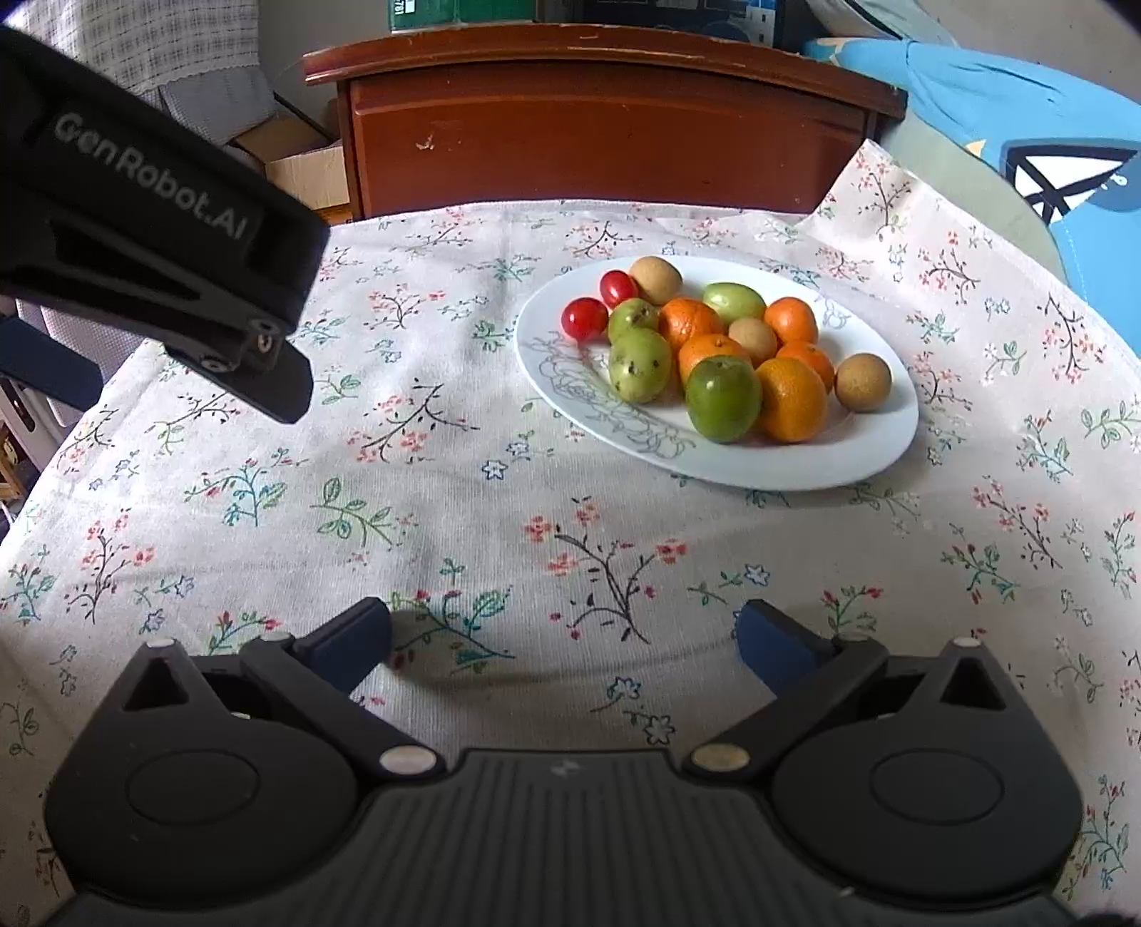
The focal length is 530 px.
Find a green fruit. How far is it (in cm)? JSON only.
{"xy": [722, 387], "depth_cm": 18.5}
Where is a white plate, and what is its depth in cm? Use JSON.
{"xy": [853, 448], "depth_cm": 19.9}
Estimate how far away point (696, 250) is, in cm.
34.6
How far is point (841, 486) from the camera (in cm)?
19.8
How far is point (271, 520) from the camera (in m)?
0.182
